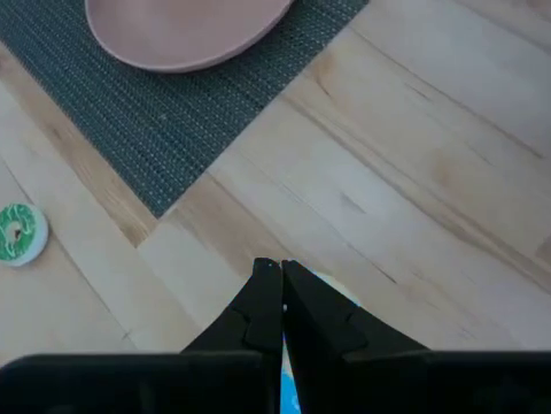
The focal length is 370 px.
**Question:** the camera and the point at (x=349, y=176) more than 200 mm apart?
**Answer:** yes

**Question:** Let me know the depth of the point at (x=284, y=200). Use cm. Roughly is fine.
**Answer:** 26 cm or so.

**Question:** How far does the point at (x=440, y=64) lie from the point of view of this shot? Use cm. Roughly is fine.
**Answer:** I'd estimate 27 cm.

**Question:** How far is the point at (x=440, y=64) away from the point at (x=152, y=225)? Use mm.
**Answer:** ~234 mm

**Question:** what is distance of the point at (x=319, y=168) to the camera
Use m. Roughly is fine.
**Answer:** Its depth is about 0.26 m.

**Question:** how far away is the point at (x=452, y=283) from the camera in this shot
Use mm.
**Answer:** I'd say 228 mm.

